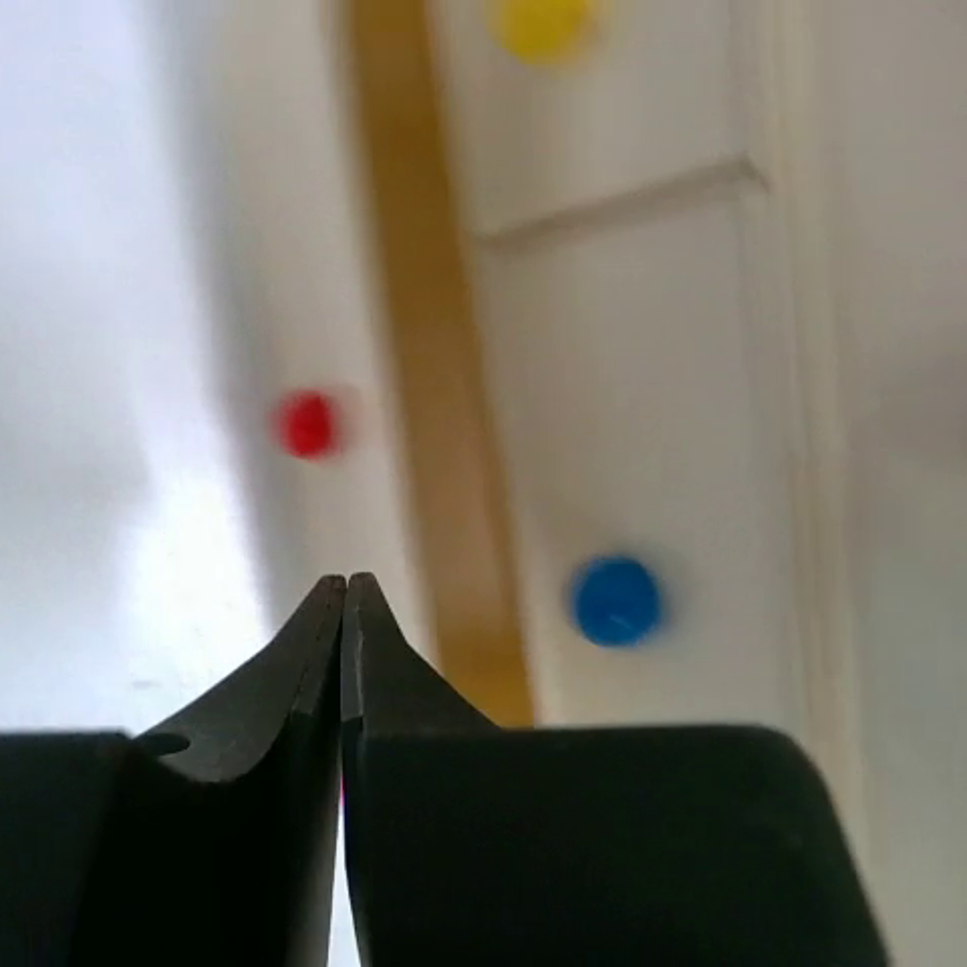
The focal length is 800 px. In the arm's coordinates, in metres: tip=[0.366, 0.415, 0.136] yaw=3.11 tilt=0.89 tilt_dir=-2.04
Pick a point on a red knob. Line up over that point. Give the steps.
Red knob: pixel (307, 428)
Spot straight below the gripper: (198, 525)
Offset right in the picture ~ 0.017 m
Offset up in the picture ~ 0.031 m
Picture right, in the arm's axes = (cos(yaw), sin(yaw)) = (cos(3.11), sin(3.11)) = (-1.000, 0.032)
Picture up, in the arm's axes = (-sin(yaw), cos(yaw)) = (-0.032, -1.000)
Move = offset right * picture right + offset up * picture up = 0.017 * (-1.000, 0.032) + 0.031 * (-0.032, -1.000) = (-0.018, -0.030) m
Target = tip + move = (0.366, 0.415) + (-0.018, -0.030) = (0.348, 0.385) m
Distance to move = sqrt((-0.018)**2 + (-0.030)**2) = 0.035 m
Lined up already (within 0.02 m)? 0.035 >= 0.02, so no
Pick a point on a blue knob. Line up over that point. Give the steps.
Blue knob: pixel (617, 599)
Spot straight below the gripper: (198, 525)
Offset right in the picture ~ 0.049 m
Offset up in the picture ~ -0.002 m
Picture right, in the arm's axes = (cos(yaw), sin(yaw)) = (cos(3.11), sin(3.11)) = (-1.000, 0.032)
Picture up, in the arm's axes = (-sin(yaw), cos(yaw)) = (-0.032, -1.000)
Move = offset right * picture right + offset up * picture up = 0.049 * (-1.000, 0.032) + (-0.002) * (-0.032, -1.000) = (-0.049, 0.004) m
Target = tip + move = (0.366, 0.415) + (-0.049, 0.004) = (0.317, 0.419) m
Distance to move = sqrt((-0.049)**2 + 0.004**2) = 0.049 m
Lined up already (within 0.02 m)? 0.049 >= 0.02, so no
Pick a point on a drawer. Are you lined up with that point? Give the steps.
Drawer: pixel (635, 115)
Spot straight below the gripper: (198, 525)
Offset right in the picture ~ 0.037 m
Offset up in the picture ~ 0.082 m
Picture right, in the arm's axes = (cos(yaw), sin(yaw)) = (cos(3.11), sin(3.11)) = (-1.000, 0.032)
Picture up, in the arm's axes = (-sin(yaw), cos(yaw)) = (-0.032, -1.000)
Move = offset right * picture right + offset up * picture up = 0.037 * (-1.000, 0.032) + 0.082 * (-0.032, -1.000) = (-0.040, -0.081) m
Target = tip + move = (0.366, 0.415) + (-0.040, -0.081) = (0.326, 0.334) m
Distance to move = sqrt((-0.040)**2 + (-0.081)**2) = 0.090 m
Lined up (within 0.02 m)? 0.090 >= 0.02, so no
